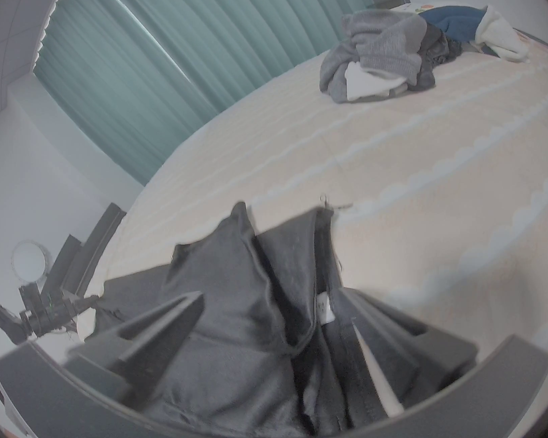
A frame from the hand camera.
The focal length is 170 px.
How far away does the spot at pixel x=266, y=218 sit from the point where this was shot? (in m) A rough figure will do. Leave out the unit. 0.20
Depth to the spot at pixel x=341, y=310, please. (in m) A rough figure will do. Leave out the unit. 0.10
Would you say the spot at pixel x=195, y=66 sits under 0.56 m away from the camera? True or false? False
What's the distance from my viewpoint to the spot at pixel x=168, y=85? (in m) A rough figure will do. Leave out the unit. 1.14
The spot at pixel x=243, y=63 is how far from the spot at pixel x=168, y=85? (in m) A rough figure will do. Leave out the unit. 0.73
